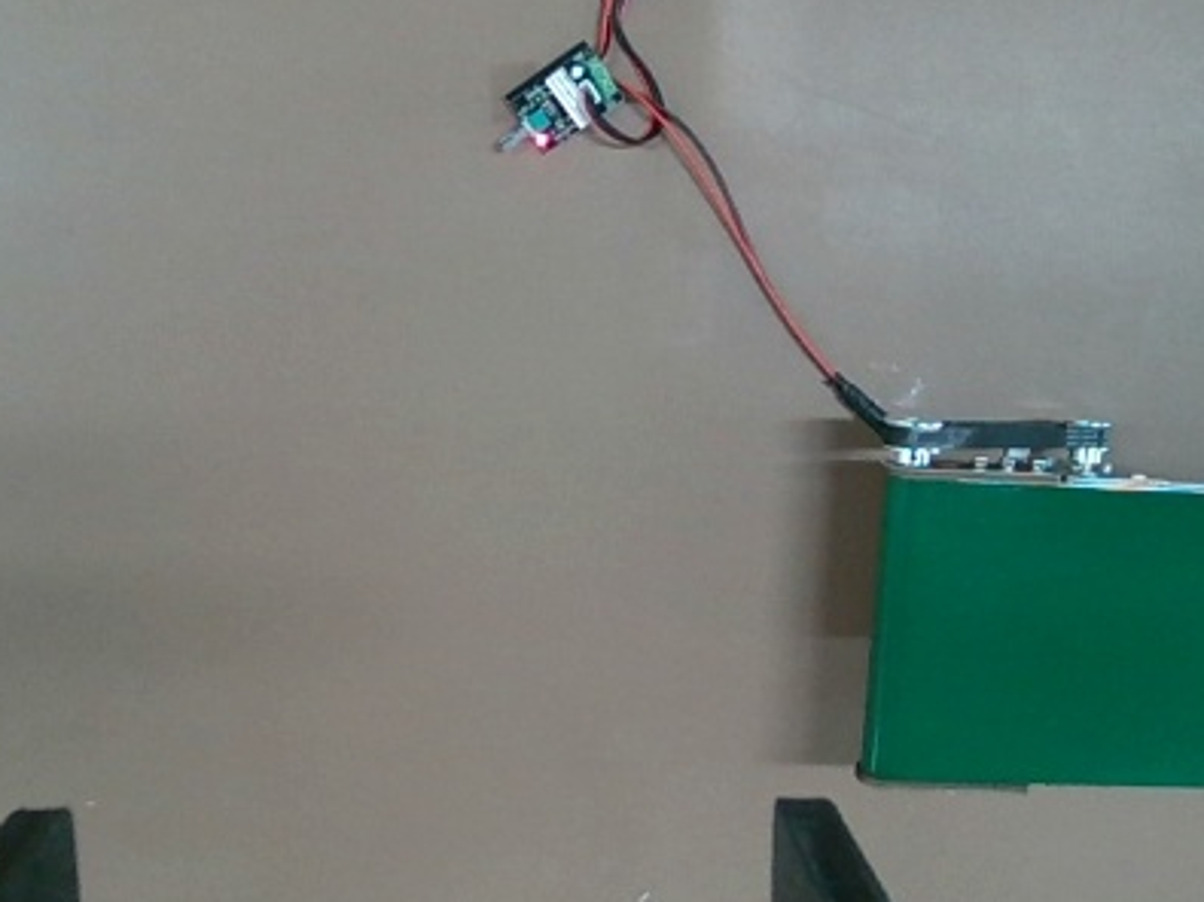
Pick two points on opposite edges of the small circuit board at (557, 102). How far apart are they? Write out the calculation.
Real size ≈ 6.5 cm
Endpoints: (498, 143), (607, 69)
Size in the image = √((607 − 498)² + (143 − 69)²) = 132 px
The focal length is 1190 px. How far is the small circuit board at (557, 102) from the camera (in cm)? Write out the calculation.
Depth = focal length × real size ÷ size in the image = 1190 × 6.5 ÷ 132 = 58.6 cm
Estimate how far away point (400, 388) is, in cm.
61.4
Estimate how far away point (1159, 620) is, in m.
0.567
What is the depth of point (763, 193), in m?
0.609
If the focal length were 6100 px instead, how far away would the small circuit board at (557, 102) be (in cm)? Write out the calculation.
Depth = focal length × real size ÷ size in the image = 6100 × 6.5 ÷ 132 = 300.4 cm
